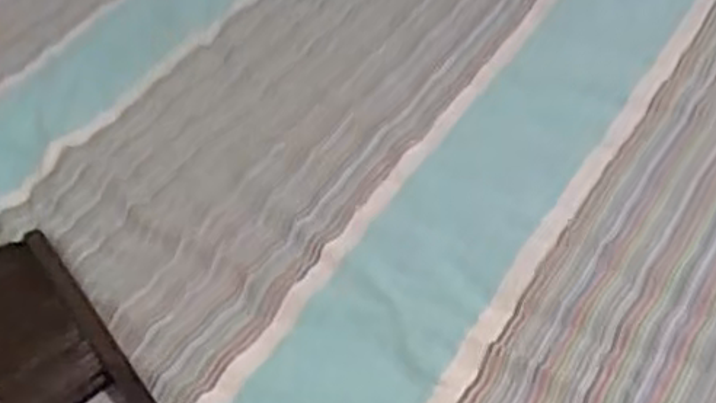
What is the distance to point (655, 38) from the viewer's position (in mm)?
1010

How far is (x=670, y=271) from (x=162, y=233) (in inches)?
16.74

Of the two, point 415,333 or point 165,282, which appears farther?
point 165,282

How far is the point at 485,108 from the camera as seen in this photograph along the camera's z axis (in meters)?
0.92

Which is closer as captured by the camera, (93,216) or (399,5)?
(93,216)

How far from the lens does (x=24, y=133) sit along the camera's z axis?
1.07 metres

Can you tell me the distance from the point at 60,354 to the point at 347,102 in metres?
0.37

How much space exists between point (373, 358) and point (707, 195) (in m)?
0.30

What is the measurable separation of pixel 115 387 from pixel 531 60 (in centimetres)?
51.0

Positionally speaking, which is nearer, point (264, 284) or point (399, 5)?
point (264, 284)

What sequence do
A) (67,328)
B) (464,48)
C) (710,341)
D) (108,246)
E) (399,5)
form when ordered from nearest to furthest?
(710,341), (67,328), (108,246), (464,48), (399,5)

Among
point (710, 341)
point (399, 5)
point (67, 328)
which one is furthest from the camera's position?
point (399, 5)

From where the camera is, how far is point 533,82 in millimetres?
942

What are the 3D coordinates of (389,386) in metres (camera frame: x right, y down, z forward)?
(0.022, 0.132, 0.700)

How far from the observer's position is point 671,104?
877 mm

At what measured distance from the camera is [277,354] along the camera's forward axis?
727 millimetres

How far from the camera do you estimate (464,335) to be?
70.9 cm

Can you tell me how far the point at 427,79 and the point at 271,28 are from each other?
0.21m

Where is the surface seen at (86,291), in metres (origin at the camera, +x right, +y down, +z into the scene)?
(-0.223, 0.074, 0.817)

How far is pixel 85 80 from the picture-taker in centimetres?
109.7

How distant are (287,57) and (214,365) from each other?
0.44 metres

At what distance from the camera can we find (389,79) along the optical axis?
3.257 ft

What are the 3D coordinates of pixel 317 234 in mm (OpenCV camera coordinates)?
(-34, 28, 836)
